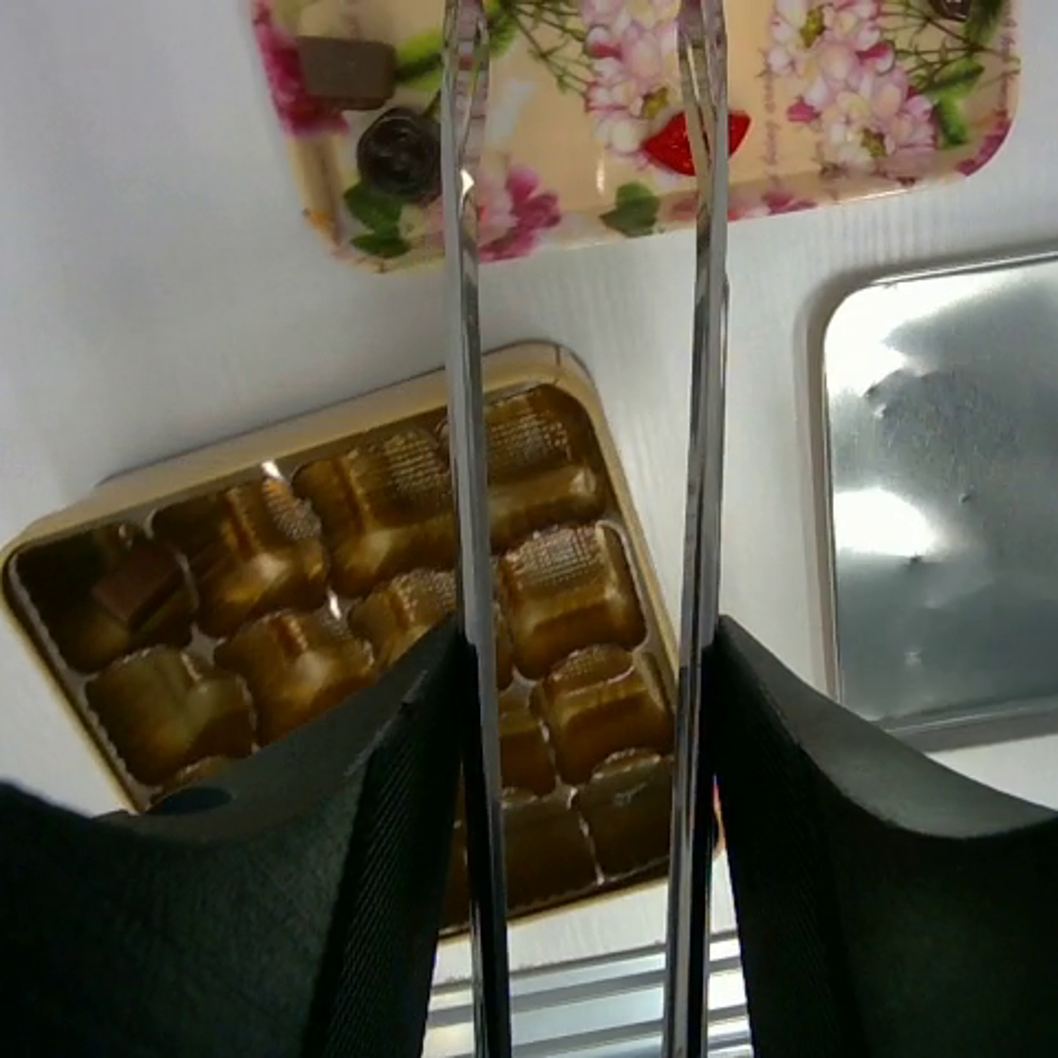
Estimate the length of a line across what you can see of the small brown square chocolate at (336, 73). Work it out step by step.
Real size ≈ 2.4 cm
Endpoints: (303, 71), (393, 77)
Size in pixels = √((393 - 303)² + (77 - 71)²) = 90 px
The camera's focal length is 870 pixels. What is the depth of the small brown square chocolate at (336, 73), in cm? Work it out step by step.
Distance from the camera = focal length · real size / size in pixels = 870 · 2.4 / 90 = 23.2 cm
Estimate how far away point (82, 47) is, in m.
0.246
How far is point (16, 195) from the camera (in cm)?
25.8
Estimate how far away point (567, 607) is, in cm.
29.6
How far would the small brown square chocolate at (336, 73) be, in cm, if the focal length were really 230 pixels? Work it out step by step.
Distance from the camera = focal length · real size / size in pixels = 230 · 2.4 / 90 = 6.1 cm
